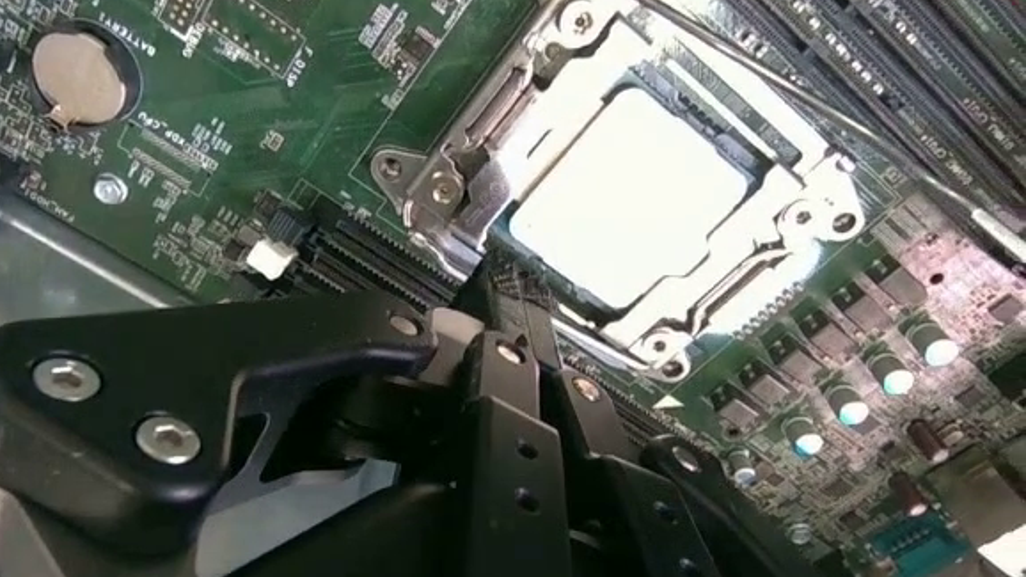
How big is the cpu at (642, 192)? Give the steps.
Real size ≈ 4.4 cm
Edges: (569, 280), (694, 130)
Size in pixels = sqrt((694 - 569)^2 + (280 - 130)^2) = 195 px
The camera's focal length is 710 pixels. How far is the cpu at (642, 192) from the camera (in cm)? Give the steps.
Depth = focal length * real size / size in pixels = 710 * 4.4 / 195 = 16.0 cm
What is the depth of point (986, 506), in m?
0.194
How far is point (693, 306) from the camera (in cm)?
17.8
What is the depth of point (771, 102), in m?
0.152
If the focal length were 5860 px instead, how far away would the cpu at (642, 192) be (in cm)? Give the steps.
Depth = focal length * real size / size in pixels = 5860 * 4.4 / 195 = 132.2 cm
